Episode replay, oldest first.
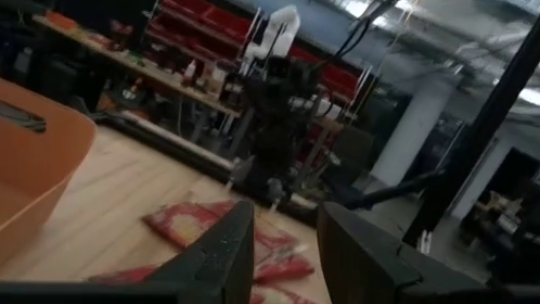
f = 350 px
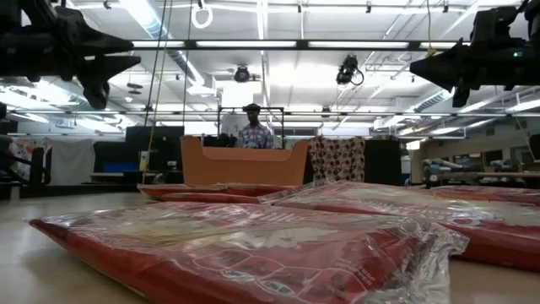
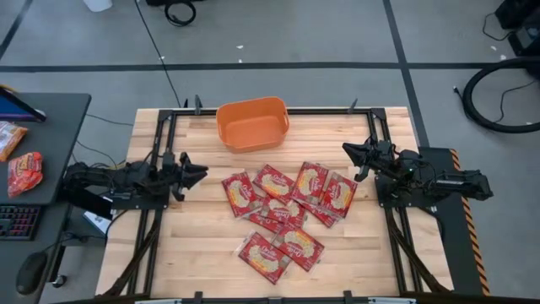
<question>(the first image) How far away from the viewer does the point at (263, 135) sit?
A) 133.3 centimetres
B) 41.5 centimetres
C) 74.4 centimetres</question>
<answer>C)</answer>
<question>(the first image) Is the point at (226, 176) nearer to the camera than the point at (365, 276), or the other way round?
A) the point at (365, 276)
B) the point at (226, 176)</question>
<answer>A)</answer>
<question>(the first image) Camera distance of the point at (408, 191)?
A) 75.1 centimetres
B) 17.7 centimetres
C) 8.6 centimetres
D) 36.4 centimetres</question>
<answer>A)</answer>
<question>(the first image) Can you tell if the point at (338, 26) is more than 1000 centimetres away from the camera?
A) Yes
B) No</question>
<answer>B)</answer>
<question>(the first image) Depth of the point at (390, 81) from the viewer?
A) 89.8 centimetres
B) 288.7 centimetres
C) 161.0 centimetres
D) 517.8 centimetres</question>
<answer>D)</answer>
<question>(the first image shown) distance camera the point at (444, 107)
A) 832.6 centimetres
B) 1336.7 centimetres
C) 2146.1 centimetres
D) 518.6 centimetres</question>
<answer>D)</answer>
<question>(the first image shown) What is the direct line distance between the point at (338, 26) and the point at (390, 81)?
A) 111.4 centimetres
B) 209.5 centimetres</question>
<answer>A)</answer>
